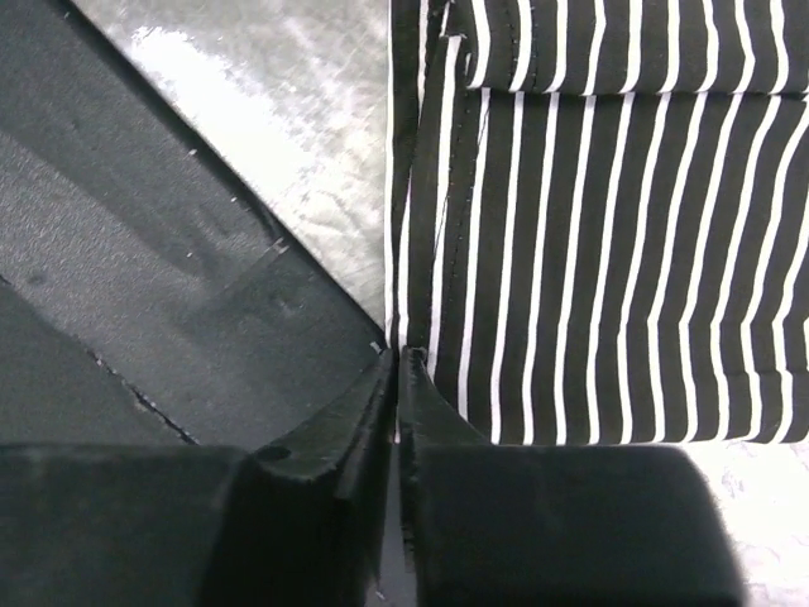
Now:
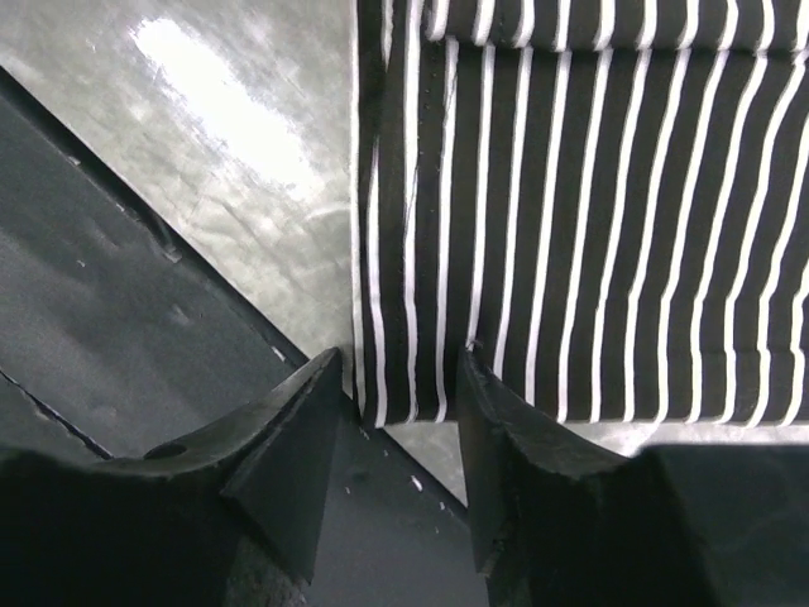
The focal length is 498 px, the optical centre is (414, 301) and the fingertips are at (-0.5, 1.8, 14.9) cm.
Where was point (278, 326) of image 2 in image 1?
[376, 320]
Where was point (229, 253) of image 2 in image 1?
[334, 245]
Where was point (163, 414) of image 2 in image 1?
[256, 407]
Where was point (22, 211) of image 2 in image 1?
[136, 201]
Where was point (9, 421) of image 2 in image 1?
[103, 412]
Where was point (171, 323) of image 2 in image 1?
[271, 314]
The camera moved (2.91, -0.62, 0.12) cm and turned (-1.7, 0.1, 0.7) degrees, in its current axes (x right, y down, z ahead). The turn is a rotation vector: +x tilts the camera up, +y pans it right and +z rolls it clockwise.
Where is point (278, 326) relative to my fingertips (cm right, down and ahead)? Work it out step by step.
Same point in image 1: (376, 320)
Lens distortion: small
Without the rotation = (376, 320) rotated by (1.7, -0.1, -0.7) degrees = (375, 306)
Shift in x = 375 − 278 = 97 px
Pixels from centre = 375 − 414 = -39 px
Depth = (focal length × move right − pixels from centre × move ahead) / shift = (498 × 2.91 − (-39) × 0.12) / 97 = (1449.18 − (-4.68)) / 97 = 1453.86 / 97 = 15.0 cm
Right of the camera = (x − centre x) × depth / focal length = (278 − 414) × 15.0 / 498 = -4.1 cm
Down from the camera = (y − centre y) × depth / focal length = (326 − 301) × 15.0 / 498 = 0.8 cm
From the fingertips = (right, down, depth) − fingertips = (-4.1, 0.8, 15.0) − (-0.5, 1.8, 14.9) = (-3.6, -1.0, 0.1) cm
Between the fingers? maybe
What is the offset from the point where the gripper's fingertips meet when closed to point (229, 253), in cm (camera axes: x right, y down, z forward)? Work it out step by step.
Same point in image 1: (334, 245)
Lens distortion: small
Without the rotation = (334, 245) rotated by (1.7, -0.1, -0.7) degrees = (332, 231)
Shift in x = 332 − 229 = 103 px
Pixels from centre = 332 − 414 = -82 px
Depth = (focal length × move right − pixels from centre × move ahead) / shift = (498 × 2.91 − (-82) × 0.12) / 103 = (1449.18 − (-9.84)) / 103 = 1459.02 / 103 = 14.2 cm
Right of the camera = (x − centre x) × depth / focal length = (229 − 414) × 14.2 / 498 = -5.3 cm
Down from the camera = (y − centre y) × depth / focal length = (253 − 301) × 14.2 / 498 = -1.4 cm
From the fingertips = (right, down, depth) − fingertips = (-5.3, -1.4, 14.2) − (-0.5, 1.8, 14.9) = (-4.8, -3.2, -0.7) cm
Between the fingers? no
